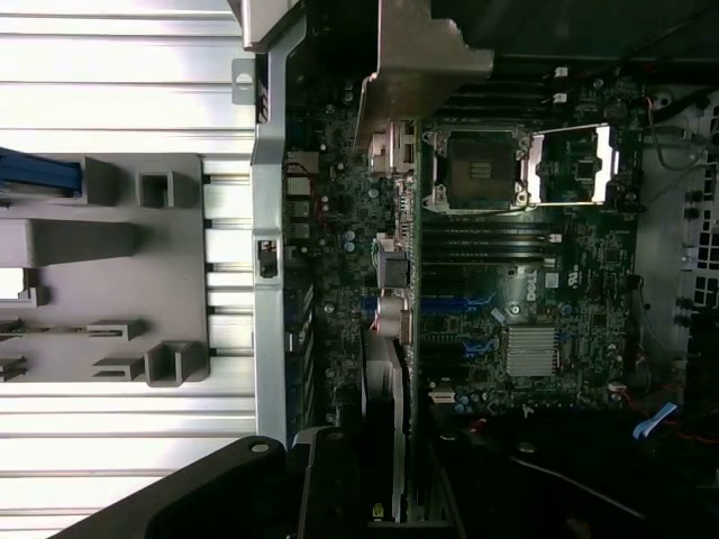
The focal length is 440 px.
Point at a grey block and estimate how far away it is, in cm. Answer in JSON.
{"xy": [34, 241], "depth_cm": 26.0}
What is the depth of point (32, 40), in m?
0.385
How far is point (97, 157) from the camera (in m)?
0.391
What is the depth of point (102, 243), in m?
0.346
